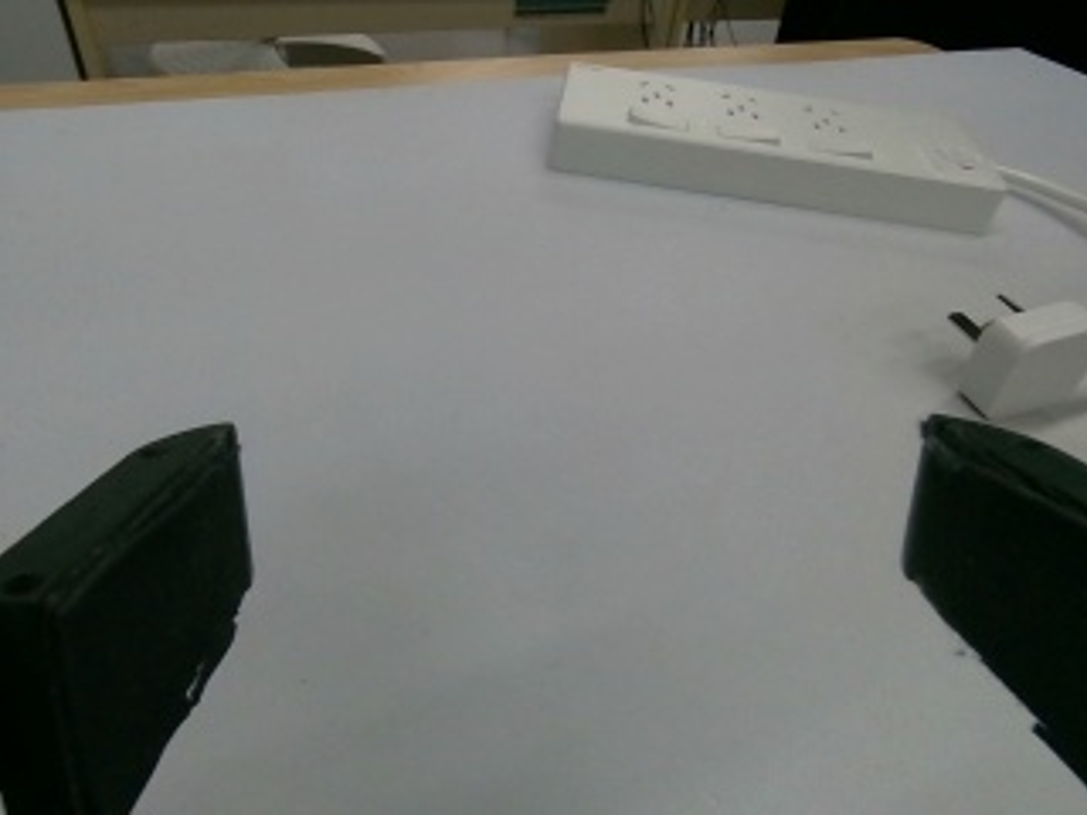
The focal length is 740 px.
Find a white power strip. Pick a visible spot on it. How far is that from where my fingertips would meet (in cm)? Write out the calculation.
Where the fingertips would meet: pixel (566, 449), depth: about 11.2 cm
White power strip: pixel (650, 127), depth: about 34.8 cm
Forward = object depth - fingertip depth = 34.8 - 11.2 = 23.6 cm
Right of the fingertips: about 6.3 cm
Down from the fingertips: about -13.9 cm
Total distance = sqrt(forward^2 + right^2 + down^2) = sqrt(23.6^2 + 6.3^2 + (-13.9)^2) = 28.1 cm
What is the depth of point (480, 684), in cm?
16.5
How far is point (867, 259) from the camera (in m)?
0.324
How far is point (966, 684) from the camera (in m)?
0.175
